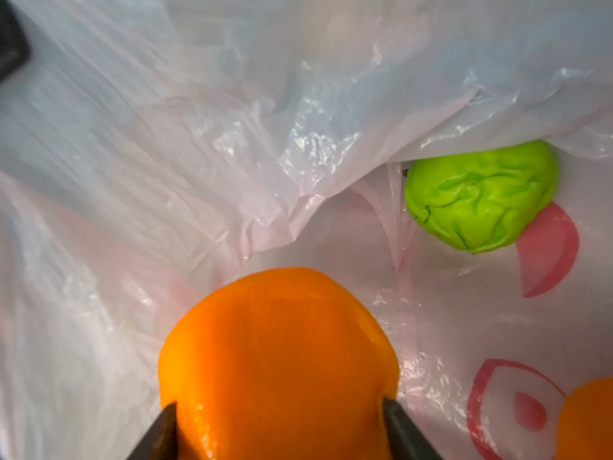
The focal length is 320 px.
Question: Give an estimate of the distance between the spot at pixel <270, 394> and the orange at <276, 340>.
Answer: 12 mm.

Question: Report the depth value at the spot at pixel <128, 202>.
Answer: 102 mm.

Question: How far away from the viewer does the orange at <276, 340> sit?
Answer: 84 mm.

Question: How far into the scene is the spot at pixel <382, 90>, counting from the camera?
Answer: 99 mm.

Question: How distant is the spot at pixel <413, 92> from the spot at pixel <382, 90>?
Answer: 9 mm.

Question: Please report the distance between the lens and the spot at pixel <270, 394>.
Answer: 75 mm.

